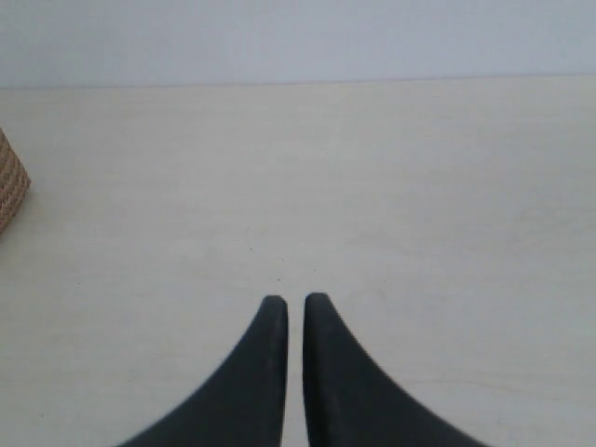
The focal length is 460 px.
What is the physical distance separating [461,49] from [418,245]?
1.139 feet

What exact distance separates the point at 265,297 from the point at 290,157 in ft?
0.696

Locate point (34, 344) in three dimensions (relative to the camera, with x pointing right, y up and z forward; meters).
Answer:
(-0.187, -0.099, 0.332)

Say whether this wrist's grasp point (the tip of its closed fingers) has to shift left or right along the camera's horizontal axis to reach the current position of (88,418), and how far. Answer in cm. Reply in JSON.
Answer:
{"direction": "left", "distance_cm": 12.6}

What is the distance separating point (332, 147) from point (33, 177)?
0.335 m

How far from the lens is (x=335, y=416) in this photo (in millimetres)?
68

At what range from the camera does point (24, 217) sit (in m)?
0.455

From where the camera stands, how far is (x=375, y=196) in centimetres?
43.5

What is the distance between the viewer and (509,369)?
286mm

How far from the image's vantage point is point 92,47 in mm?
674

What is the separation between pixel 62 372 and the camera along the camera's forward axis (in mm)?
311

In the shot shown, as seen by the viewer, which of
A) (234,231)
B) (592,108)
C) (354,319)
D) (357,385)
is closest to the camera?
(357,385)

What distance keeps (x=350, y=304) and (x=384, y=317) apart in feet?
0.085

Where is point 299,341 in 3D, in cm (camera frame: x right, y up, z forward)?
(0.2, -9.4, 31.6)

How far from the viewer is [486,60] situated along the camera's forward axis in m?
0.609

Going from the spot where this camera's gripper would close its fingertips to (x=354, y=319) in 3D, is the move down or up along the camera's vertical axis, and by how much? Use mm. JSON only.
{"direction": "down", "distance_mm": 49}

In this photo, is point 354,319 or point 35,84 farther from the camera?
point 35,84

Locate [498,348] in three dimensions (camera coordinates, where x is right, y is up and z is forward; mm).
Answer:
(130, -93, 298)

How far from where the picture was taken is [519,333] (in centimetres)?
30.6

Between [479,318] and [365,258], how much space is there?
0.095 meters

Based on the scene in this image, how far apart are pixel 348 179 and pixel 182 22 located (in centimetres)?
35.0

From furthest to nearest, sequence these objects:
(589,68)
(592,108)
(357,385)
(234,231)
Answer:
1. (589,68)
2. (592,108)
3. (234,231)
4. (357,385)

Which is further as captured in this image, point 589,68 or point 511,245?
point 589,68

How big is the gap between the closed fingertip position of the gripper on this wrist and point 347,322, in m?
0.213

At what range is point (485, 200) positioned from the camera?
0.418 meters

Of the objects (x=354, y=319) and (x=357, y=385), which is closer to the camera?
(x=357, y=385)

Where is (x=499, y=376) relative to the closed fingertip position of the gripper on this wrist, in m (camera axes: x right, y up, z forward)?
(0.124, -0.073, 0.163)
